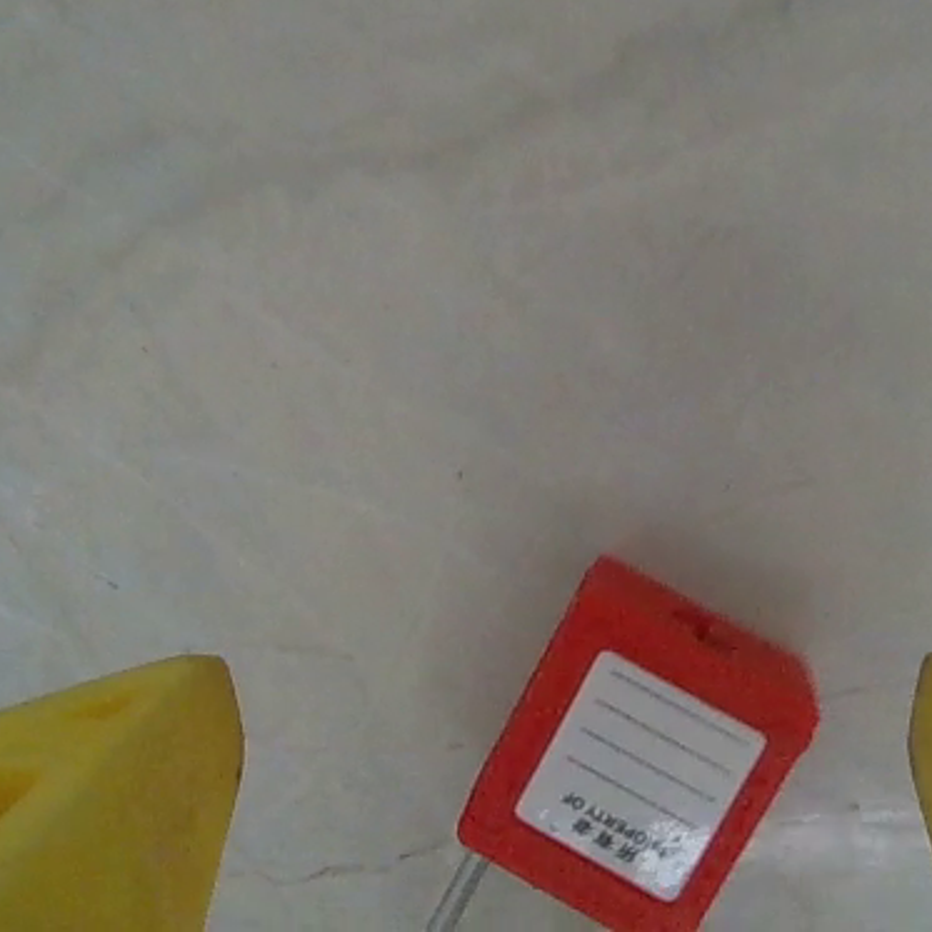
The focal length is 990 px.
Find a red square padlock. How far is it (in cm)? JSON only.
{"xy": [660, 725], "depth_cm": 14.1}
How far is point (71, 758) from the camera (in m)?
0.070
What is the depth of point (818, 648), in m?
0.157
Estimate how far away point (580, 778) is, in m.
0.143
